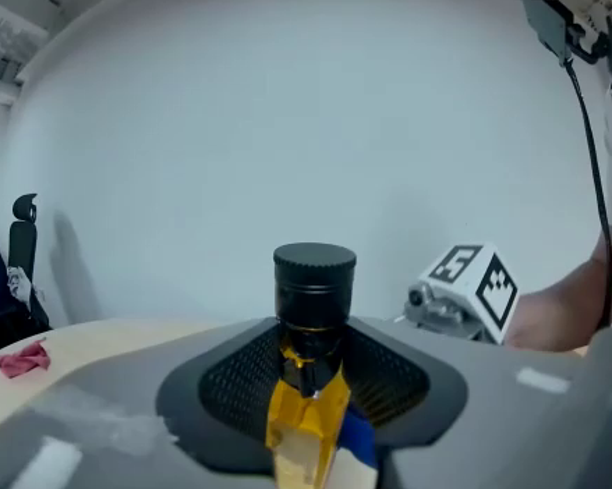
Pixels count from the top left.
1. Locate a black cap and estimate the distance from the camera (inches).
<312, 279>, 3.4 inches
